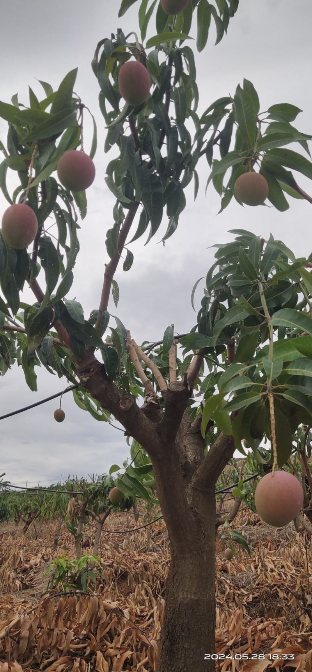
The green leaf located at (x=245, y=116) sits 118.0 cm from the camera.
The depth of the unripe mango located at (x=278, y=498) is 84.9 cm.
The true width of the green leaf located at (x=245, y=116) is 4.4 cm.
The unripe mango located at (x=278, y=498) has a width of 8.0 cm.
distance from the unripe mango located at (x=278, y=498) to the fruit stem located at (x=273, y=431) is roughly 14.6 cm
